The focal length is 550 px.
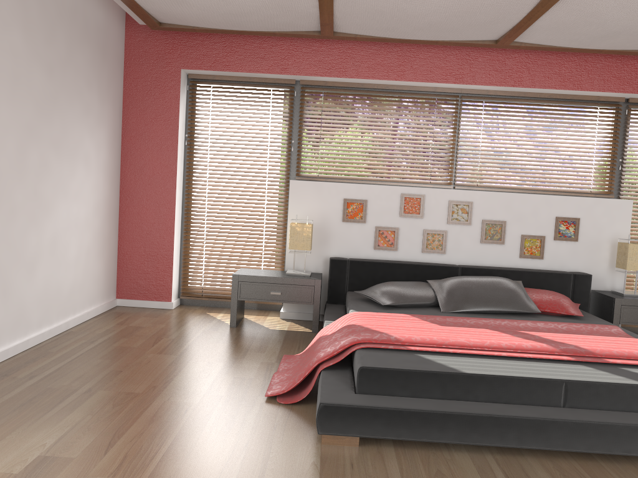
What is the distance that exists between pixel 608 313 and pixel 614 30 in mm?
2117

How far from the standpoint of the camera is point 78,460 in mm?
2104

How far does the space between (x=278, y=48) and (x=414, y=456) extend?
3598 mm

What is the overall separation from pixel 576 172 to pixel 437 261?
4.95 feet

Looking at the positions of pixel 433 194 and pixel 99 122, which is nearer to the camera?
pixel 99 122

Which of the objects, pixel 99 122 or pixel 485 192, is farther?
pixel 485 192

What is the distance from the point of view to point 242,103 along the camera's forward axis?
4.97 m

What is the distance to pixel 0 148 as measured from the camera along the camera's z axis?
3100 mm

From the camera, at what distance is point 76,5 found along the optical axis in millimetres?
3868

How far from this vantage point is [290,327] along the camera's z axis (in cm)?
447

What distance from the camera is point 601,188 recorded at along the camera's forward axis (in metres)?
4.92

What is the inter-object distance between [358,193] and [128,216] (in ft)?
6.66

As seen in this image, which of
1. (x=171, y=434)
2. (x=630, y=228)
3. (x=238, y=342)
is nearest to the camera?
(x=171, y=434)

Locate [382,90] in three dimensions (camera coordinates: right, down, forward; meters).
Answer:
(0.57, -1.33, 4.95)

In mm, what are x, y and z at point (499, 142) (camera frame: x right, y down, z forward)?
(1607, -858, 4924)

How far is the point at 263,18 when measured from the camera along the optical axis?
158 inches

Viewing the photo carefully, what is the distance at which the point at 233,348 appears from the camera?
3774 millimetres

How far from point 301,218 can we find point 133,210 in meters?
1.49

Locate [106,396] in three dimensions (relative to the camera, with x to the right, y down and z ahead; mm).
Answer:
(-1063, 788, 2768)

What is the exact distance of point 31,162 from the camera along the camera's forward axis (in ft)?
11.2

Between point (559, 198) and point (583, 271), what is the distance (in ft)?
2.17

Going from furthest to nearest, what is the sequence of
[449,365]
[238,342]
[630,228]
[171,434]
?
[630,228] > [238,342] > [449,365] > [171,434]

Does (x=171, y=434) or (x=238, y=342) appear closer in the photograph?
(x=171, y=434)
